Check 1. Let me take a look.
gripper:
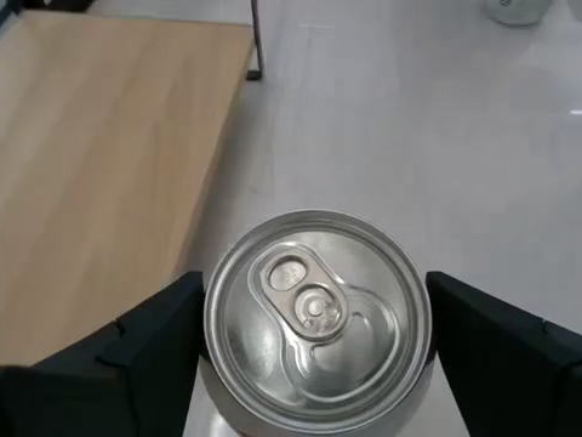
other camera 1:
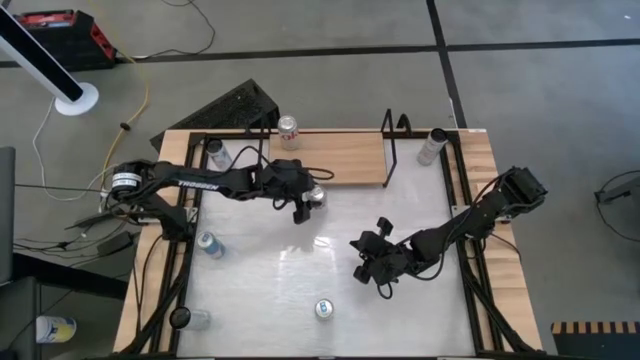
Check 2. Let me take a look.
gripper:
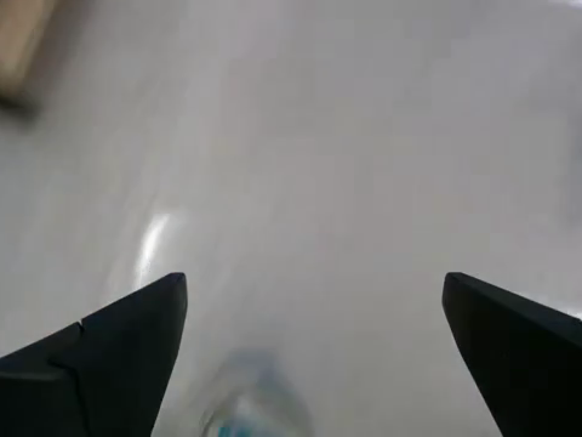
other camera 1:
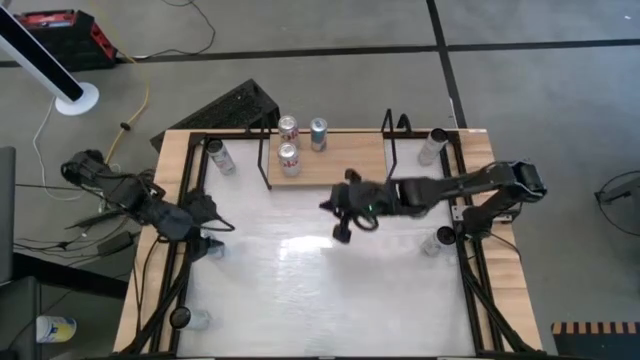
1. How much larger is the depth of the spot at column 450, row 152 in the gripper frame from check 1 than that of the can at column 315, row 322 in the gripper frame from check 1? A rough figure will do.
Around 199 mm
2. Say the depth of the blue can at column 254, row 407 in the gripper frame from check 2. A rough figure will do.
Around 336 mm
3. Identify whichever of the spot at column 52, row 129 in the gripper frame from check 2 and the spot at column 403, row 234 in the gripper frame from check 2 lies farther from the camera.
The spot at column 403, row 234 in the gripper frame from check 2
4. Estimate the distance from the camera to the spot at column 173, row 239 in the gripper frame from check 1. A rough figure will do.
Around 207 mm
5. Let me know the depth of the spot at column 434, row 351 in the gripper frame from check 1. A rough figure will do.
Around 94 mm
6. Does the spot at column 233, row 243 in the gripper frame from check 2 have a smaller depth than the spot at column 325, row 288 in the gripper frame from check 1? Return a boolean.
False
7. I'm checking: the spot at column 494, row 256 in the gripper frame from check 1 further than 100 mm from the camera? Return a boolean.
True
